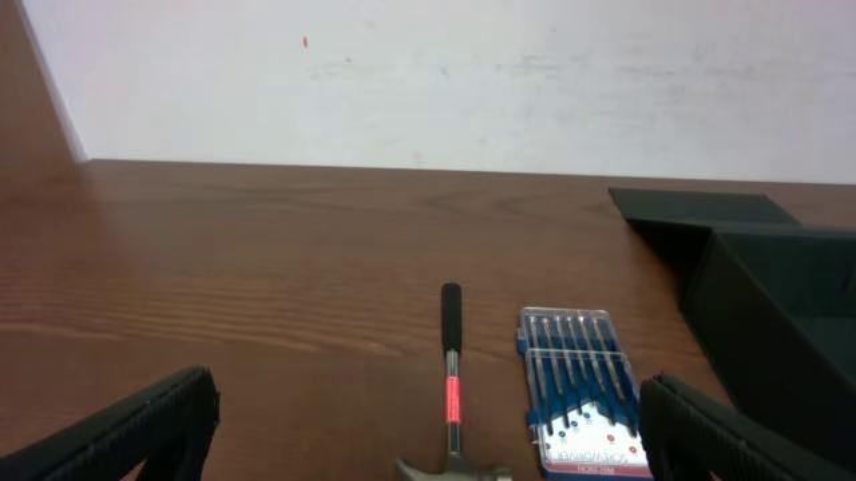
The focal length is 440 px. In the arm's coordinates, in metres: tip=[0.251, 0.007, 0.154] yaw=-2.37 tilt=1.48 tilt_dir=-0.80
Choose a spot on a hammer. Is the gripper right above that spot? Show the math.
Hammer: pixel (450, 299)
Where the gripper would land: below the picture
Gap right in the picture: about 0.019 m
Gap up in the picture: about 0.227 m
Picture right, in the arm's axes = (cos(yaw), sin(yaw)) = (cos(-2.37), sin(-2.37)) = (-0.717, -0.697)
Picture up, in the arm's axes = (-sin(yaw), cos(yaw)) = (0.697, -0.717)
Move = gap right * picture right + gap up * picture up = 0.019 * (-0.717, -0.697) + 0.227 * (0.697, -0.717) = (0.145, -0.176) m
Goal = tip + move = (0.251, 0.007) + (0.145, -0.176) = (0.396, -0.169) m
Distance to move = sqrt(0.145^2 + (-0.176)^2) = 0.228 m
Lined up (within 0.02 m)? 0.228 >= 0.02, so no
